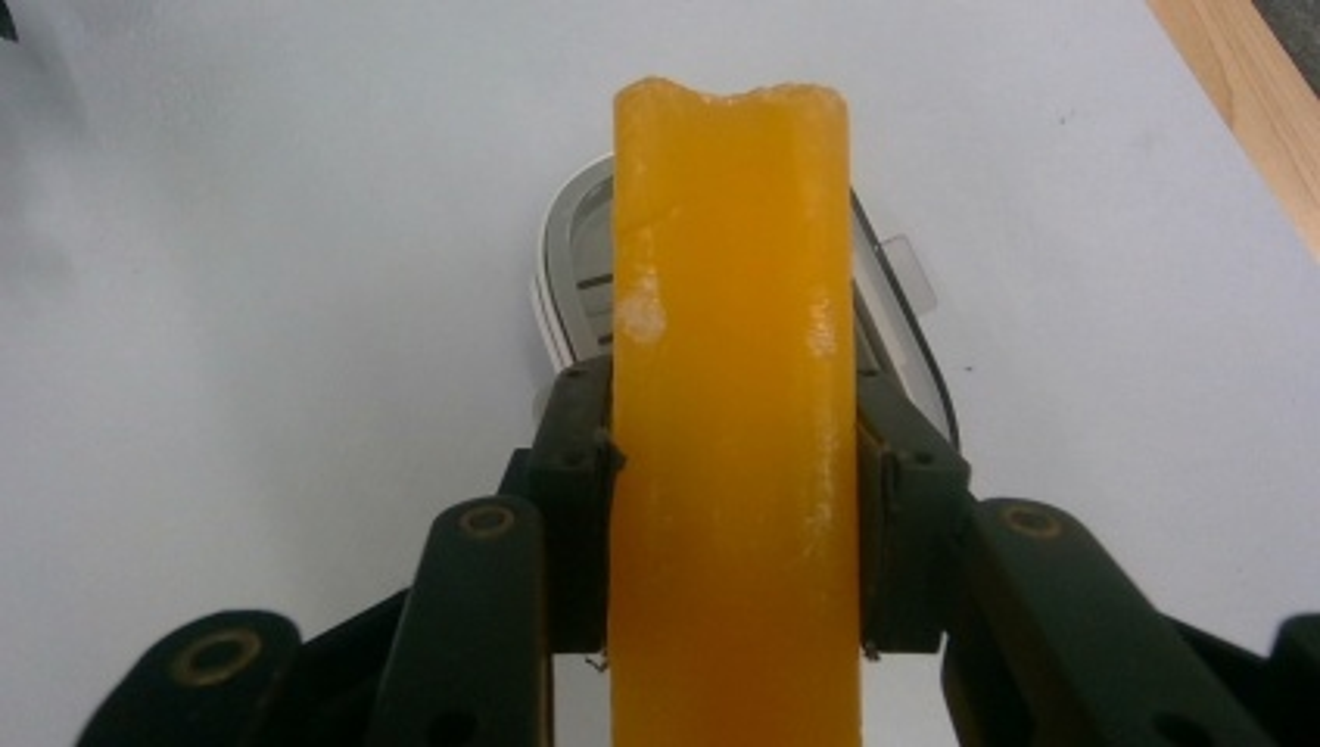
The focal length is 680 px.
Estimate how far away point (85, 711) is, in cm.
20.0
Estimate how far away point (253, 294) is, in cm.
22.3
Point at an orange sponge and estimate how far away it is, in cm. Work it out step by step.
Pixel: (733, 406)
Edges: (611, 412), (854, 412)
Size in the image = 854 - 611 = 243 px
Physical size: about 3.1 cm
Distance from the camera = focal length * physical size / size in the image = 680 * 3.1 / 243 = 8.7 cm
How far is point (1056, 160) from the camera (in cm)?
23.9
